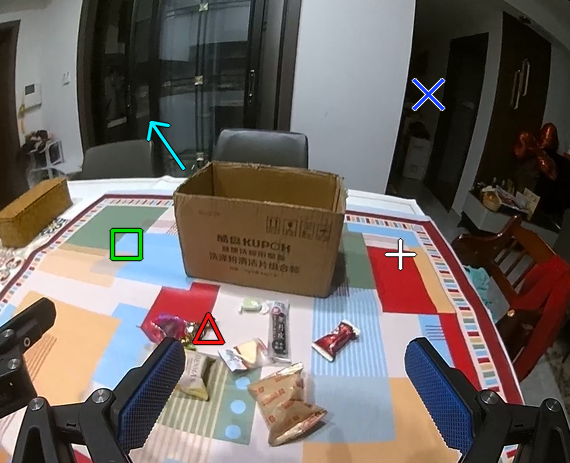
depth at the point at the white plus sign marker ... 52.3 centimetres
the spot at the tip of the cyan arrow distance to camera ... 155.6 centimetres
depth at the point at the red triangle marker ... 34.3 centimetres
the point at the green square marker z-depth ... 50.4 centimetres
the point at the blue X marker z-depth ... 301.0 centimetres
